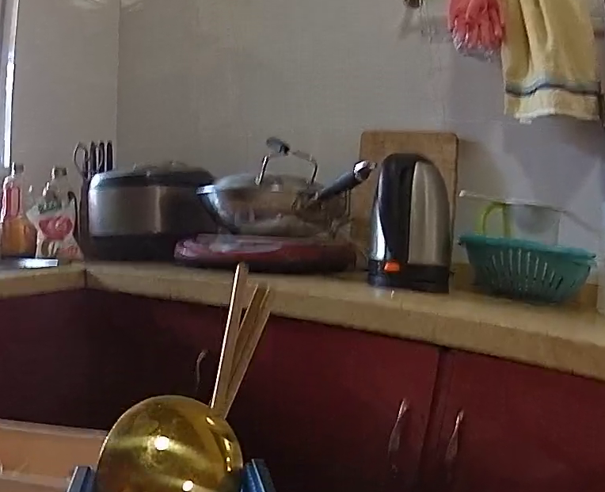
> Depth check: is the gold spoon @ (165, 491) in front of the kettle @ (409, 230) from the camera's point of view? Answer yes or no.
yes
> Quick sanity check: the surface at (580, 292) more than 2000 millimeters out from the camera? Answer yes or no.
no
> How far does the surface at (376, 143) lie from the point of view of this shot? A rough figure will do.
Looks like 121 centimeters.
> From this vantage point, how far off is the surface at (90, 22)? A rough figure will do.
Somewhere near 158 centimeters.
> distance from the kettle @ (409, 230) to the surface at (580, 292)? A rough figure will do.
approx 40 centimeters
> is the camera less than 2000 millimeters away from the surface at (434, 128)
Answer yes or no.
yes
